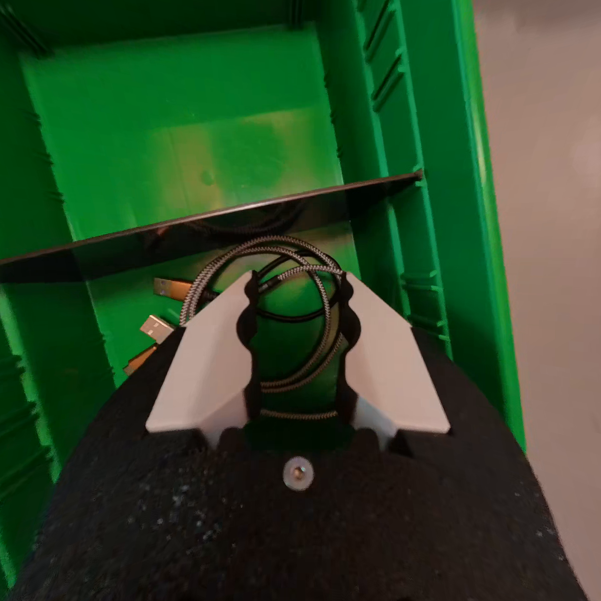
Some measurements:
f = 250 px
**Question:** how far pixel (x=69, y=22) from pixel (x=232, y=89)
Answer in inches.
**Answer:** 3.5

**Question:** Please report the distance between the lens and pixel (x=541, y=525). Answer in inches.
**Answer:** 1.8

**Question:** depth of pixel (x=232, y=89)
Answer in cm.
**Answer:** 16.5

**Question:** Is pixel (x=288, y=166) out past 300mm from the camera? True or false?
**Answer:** False.

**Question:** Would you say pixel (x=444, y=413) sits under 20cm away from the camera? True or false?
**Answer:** True.

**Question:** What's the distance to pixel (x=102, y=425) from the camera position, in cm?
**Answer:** 6.2

